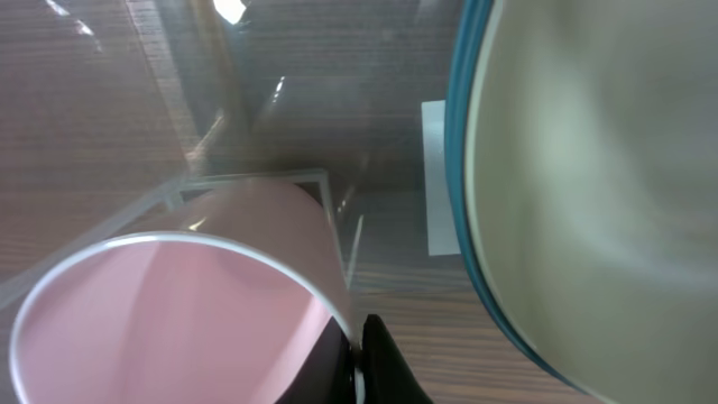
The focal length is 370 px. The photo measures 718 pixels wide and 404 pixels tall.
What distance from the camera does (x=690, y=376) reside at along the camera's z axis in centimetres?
11.7

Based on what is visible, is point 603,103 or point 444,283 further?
point 444,283

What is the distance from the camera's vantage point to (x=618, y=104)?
0.122 metres

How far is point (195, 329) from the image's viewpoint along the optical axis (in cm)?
11.9

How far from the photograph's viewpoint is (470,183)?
8.2cm

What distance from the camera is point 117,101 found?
15.1 centimetres

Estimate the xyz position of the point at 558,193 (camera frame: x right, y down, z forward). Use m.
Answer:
(0.068, -0.003, 0.124)

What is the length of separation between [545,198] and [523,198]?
0.011m

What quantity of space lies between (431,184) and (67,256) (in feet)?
0.658

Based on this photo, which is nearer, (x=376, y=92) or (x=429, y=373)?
(x=376, y=92)

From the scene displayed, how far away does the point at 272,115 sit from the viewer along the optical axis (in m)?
0.148

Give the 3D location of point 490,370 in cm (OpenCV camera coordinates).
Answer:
(7.9, 10.1, 21.7)

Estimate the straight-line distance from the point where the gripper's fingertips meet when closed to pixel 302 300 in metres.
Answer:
0.059

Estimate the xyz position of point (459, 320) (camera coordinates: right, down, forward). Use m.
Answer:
(0.054, 0.064, 0.198)

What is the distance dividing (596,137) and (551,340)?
7.0 centimetres

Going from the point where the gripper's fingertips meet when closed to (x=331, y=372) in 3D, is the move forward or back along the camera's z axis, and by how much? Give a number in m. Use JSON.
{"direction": "back", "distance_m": 0.031}

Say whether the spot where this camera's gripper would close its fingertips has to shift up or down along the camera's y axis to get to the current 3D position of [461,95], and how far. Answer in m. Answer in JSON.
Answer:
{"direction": "up", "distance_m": 0.055}

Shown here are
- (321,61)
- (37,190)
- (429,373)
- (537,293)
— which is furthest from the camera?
(429,373)

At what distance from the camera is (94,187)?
0.572ft

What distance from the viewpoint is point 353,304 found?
198 mm

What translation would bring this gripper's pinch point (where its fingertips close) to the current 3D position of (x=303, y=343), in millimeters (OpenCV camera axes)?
(-19, 17, 36)

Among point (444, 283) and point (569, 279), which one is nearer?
point (569, 279)

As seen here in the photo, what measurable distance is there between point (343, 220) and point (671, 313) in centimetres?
13.0

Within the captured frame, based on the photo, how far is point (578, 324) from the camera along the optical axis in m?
0.116

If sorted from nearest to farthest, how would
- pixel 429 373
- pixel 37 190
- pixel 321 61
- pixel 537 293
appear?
1. pixel 537 293
2. pixel 321 61
3. pixel 37 190
4. pixel 429 373

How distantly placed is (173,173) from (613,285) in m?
0.184
